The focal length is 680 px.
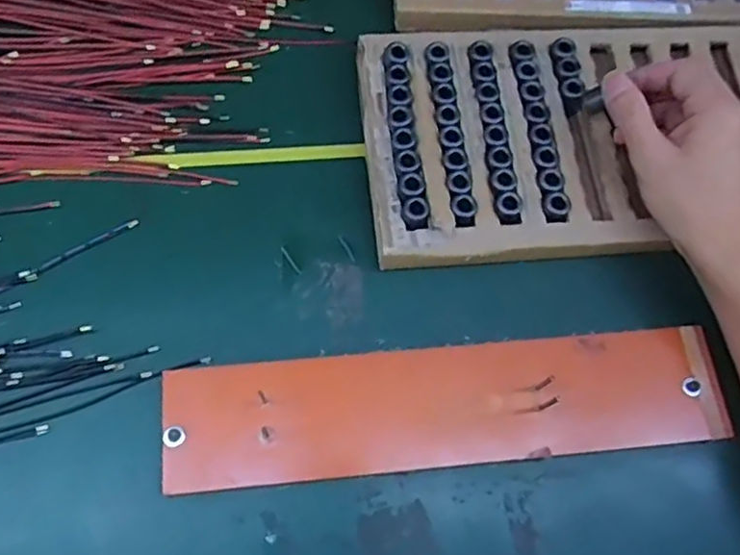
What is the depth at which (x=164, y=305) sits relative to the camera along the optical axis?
1.440 feet

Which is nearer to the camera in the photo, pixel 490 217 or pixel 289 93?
pixel 490 217

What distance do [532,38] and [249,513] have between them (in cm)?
38.5

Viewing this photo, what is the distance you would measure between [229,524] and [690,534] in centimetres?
27.7

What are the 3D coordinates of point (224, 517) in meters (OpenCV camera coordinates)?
(-0.085, 0.139, 0.397)

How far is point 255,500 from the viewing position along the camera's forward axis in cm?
39.8

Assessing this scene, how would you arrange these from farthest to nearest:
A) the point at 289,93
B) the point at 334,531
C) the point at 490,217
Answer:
1. the point at 289,93
2. the point at 490,217
3. the point at 334,531

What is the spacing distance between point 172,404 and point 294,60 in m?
0.272

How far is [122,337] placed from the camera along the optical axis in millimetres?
427

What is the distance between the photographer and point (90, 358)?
0.419 meters

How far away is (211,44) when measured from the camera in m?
0.509

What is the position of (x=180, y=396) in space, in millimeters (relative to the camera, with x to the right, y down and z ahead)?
(-114, 71, 407)

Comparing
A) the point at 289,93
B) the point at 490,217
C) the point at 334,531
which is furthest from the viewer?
the point at 289,93

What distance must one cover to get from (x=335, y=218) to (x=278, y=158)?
6.2 cm

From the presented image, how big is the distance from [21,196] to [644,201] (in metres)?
0.414

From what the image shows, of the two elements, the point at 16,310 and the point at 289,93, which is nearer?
the point at 16,310

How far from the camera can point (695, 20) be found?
1.735 feet

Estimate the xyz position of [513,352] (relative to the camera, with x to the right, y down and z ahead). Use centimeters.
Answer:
(9.0, 4.7, 43.0)

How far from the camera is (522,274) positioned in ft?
1.489

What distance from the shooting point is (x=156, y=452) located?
0.404 meters

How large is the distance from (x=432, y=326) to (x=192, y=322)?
0.511 feet

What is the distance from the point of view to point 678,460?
1.396 feet
